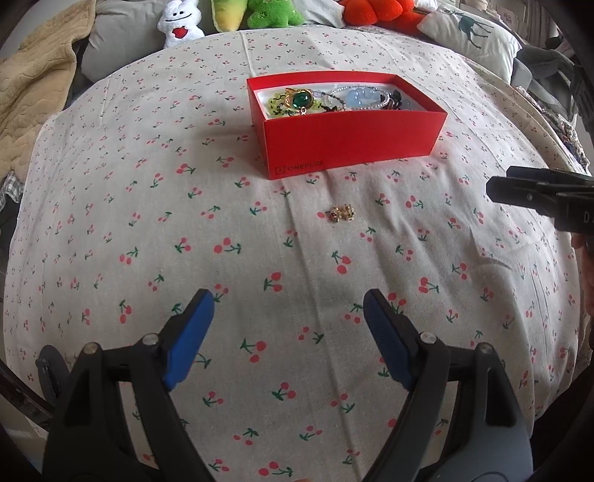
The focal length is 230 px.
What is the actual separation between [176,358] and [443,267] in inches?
6.76

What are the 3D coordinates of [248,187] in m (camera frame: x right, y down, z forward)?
(-0.030, -0.036, 0.173)

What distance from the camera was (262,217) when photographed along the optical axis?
161mm

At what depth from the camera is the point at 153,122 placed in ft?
0.770

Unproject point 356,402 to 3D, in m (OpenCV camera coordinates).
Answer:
(0.038, 0.092, 0.095)

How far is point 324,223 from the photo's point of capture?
0.529 feet

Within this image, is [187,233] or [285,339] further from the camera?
[187,233]

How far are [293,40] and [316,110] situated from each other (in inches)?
11.81

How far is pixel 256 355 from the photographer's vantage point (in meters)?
0.114

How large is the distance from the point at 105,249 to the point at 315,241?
172 mm

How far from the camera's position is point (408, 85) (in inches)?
7.50

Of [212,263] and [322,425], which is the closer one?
[322,425]

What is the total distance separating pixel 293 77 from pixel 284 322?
0.714ft

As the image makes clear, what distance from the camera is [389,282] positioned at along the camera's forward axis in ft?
0.449

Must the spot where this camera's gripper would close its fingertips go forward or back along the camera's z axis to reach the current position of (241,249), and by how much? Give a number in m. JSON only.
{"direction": "forward", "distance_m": 0.019}

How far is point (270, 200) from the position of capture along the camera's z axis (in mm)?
169

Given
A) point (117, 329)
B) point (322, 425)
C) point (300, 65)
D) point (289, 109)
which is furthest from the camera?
point (300, 65)

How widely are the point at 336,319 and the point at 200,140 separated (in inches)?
7.88

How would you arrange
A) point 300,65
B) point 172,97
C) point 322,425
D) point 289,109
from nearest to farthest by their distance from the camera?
point 322,425
point 289,109
point 172,97
point 300,65

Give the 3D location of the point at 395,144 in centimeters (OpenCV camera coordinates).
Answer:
(9.9, -8.1, 18.0)

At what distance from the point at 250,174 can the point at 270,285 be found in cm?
9.3

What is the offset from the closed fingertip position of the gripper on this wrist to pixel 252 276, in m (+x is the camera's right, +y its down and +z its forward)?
(-0.021, -0.008, 0.010)

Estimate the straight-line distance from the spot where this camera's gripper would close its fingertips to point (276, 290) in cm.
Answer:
0.8

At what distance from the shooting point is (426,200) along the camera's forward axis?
0.170 m

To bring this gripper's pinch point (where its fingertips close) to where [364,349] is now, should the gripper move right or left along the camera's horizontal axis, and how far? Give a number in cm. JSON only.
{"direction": "right", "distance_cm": 4.4}

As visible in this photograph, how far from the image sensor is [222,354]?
114 mm

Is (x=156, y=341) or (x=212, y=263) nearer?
(x=156, y=341)
